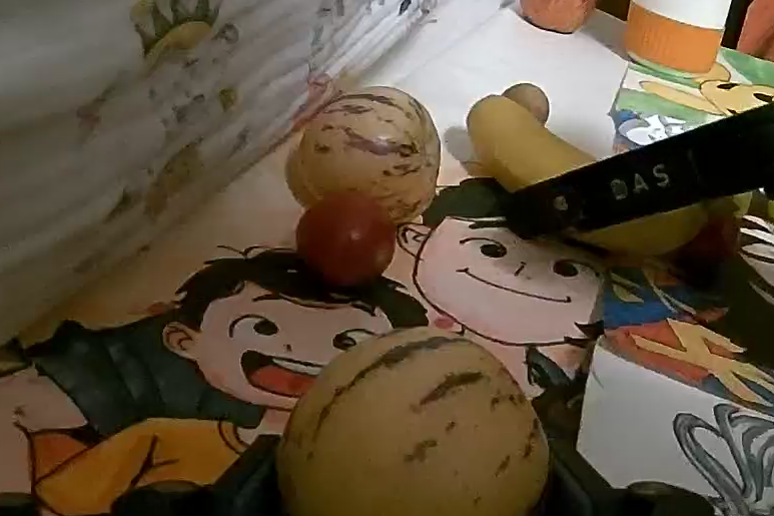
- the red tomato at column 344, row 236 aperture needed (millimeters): 31
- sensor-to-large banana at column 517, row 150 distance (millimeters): 303
